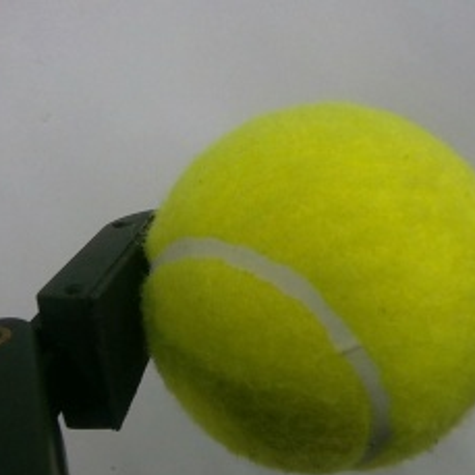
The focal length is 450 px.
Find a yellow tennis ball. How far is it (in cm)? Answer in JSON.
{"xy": [328, 299], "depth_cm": 6.6}
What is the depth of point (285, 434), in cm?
7.2
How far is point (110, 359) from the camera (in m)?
0.074
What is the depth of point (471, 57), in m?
0.183
